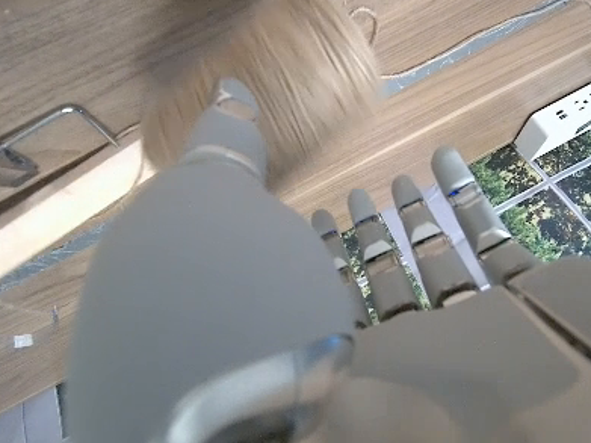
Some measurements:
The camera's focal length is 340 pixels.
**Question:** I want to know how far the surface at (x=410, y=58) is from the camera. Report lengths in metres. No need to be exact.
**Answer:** 0.29

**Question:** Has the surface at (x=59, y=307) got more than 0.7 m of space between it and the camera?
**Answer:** No.

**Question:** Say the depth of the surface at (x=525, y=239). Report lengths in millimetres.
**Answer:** 486

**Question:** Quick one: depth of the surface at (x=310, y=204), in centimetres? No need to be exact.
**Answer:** 44

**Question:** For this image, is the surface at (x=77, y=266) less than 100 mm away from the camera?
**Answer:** No.

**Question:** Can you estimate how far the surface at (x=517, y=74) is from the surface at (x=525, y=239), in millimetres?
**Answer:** 238

